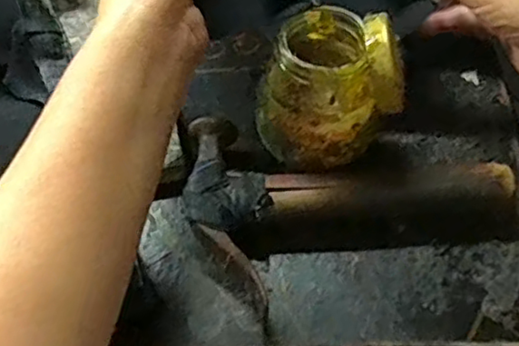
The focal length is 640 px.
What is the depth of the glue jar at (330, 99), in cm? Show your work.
Edges: (328, 5), (328, 170)
Physical size ≈ 9.3 cm
Size in pixels = 170 - 5 = 165 px
Distance from the camera = focal length × physical size / size in pixels = 640 × 9.3 / 165 = 36.1 cm
